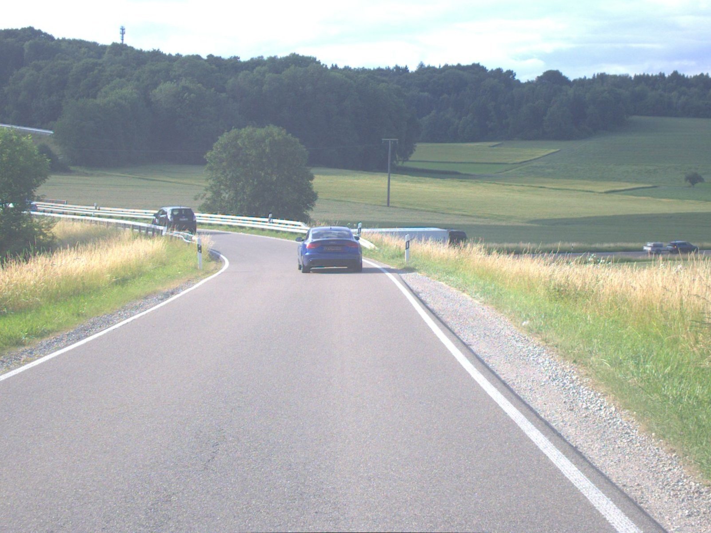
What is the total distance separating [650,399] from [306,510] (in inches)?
245

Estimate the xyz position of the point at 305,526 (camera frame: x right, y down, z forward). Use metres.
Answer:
(-0.26, 1.34, 7.92)

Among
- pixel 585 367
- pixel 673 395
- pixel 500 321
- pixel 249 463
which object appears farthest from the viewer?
pixel 500 321

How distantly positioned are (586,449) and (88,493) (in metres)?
4.07

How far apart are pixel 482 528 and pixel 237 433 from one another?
13.2 feet

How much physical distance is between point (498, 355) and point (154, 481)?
10684mm

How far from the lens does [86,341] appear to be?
2094 centimetres

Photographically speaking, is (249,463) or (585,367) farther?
(585,367)

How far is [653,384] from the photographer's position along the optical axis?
15.0m

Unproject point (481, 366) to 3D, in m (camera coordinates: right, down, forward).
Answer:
(1.44, 1.13, 17.30)

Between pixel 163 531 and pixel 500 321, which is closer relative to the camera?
pixel 163 531

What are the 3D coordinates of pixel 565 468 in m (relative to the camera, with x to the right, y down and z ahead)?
(1.37, 1.32, 10.00)

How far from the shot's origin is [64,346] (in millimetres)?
20415

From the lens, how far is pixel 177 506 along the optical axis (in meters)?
8.51

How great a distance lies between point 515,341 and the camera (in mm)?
21728

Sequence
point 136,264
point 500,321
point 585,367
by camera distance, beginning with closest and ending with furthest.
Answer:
1. point 585,367
2. point 500,321
3. point 136,264

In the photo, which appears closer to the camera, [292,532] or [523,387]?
[292,532]

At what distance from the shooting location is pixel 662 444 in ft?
37.9

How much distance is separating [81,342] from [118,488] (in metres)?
12.3

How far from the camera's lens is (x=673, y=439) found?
1170cm

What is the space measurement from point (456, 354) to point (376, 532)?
35.9 ft

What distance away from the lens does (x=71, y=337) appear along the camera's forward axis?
21632 mm

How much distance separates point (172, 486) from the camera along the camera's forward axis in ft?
30.5
